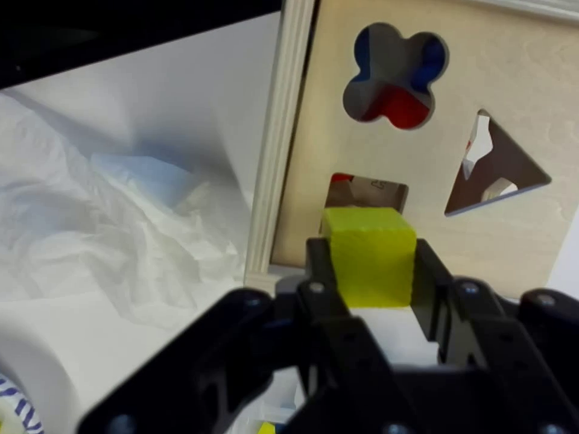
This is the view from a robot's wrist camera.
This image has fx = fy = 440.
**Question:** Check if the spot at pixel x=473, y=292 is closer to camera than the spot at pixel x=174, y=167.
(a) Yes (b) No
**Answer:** (a)

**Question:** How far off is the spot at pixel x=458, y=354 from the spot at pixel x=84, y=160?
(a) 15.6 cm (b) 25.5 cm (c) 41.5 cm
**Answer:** (b)

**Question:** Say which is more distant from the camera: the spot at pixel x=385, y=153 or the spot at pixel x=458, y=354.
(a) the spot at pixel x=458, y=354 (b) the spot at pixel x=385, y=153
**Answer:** (b)

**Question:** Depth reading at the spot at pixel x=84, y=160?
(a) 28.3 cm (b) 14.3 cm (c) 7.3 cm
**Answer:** (a)

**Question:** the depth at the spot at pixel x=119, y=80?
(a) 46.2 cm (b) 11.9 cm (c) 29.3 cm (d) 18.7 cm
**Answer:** (c)

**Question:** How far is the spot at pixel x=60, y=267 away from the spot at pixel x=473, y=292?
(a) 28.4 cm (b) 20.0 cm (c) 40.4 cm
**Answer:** (a)

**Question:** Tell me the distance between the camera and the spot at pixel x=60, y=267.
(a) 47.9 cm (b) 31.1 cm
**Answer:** (b)

